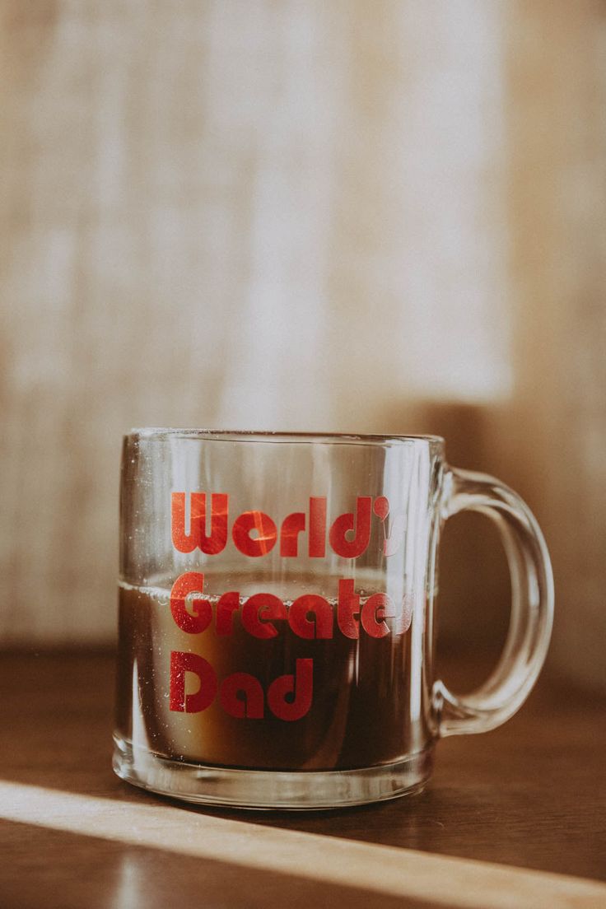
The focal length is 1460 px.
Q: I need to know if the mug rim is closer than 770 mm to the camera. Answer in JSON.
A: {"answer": true}
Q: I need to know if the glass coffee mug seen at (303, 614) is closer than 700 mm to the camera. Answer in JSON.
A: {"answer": true}
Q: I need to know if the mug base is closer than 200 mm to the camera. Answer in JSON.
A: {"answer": false}
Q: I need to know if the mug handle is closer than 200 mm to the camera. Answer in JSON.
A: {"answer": false}
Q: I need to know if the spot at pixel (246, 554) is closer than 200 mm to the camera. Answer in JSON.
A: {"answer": false}
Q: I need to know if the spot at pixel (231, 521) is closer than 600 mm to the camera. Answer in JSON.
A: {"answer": true}
